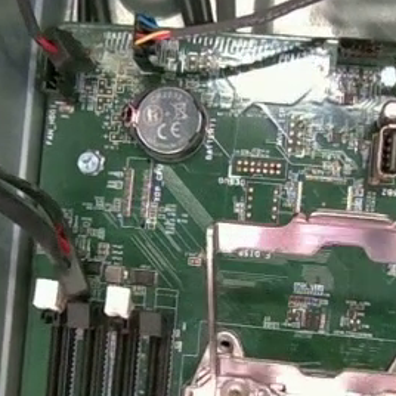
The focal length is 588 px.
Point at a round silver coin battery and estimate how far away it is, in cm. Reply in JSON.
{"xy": [169, 117], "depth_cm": 17.0}
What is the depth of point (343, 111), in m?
0.174
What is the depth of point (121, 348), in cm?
17.5
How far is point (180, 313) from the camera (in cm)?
17.8
